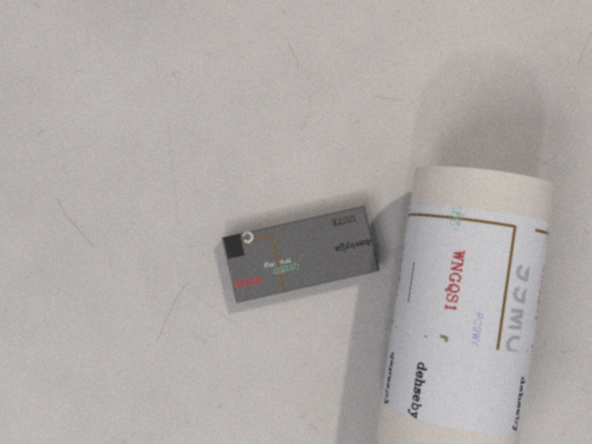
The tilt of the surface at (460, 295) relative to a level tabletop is 20 degrees.
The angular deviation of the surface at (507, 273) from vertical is 76 degrees.
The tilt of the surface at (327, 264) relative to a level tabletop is 0 degrees.
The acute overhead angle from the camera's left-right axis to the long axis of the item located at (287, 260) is 13 degrees.
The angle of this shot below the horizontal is 89 degrees.
